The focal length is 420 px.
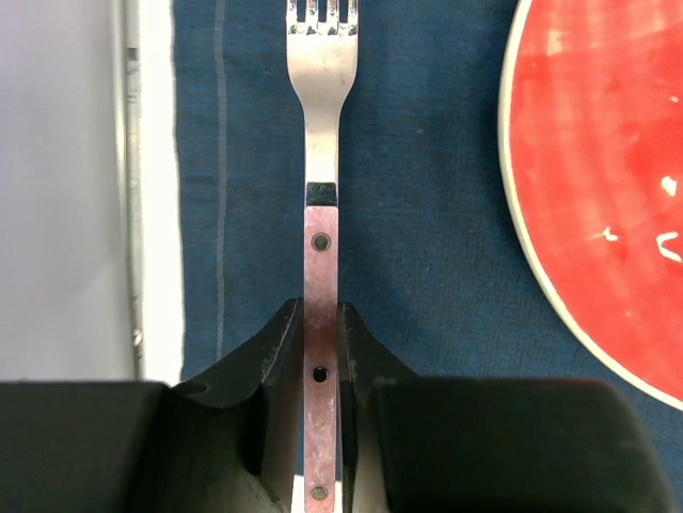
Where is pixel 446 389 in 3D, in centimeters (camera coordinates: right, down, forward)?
(0.9, 1.0, 3.4)

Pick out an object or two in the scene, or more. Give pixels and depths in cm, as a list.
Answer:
- dark blue placemat (428,214): 16.3 cm
- fork (322,161): 13.8 cm

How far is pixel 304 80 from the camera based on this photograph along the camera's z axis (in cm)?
13.3

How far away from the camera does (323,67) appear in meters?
0.132

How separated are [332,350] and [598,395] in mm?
112

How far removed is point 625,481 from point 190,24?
0.187 meters

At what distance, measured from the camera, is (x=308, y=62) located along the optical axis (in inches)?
5.20

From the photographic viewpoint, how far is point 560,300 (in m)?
0.140

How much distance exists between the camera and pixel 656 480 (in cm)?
3.0

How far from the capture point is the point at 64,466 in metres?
0.030

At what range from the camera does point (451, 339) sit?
173 millimetres

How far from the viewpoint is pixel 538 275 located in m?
0.139

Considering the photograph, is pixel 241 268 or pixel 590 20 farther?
pixel 241 268

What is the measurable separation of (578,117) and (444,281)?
2.91 inches

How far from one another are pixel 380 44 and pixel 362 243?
74 millimetres

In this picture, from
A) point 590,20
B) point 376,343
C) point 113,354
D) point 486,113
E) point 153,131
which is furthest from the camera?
point 113,354

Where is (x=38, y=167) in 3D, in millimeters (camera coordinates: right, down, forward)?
(-124, -40, 171)

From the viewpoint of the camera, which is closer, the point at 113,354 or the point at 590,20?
the point at 590,20
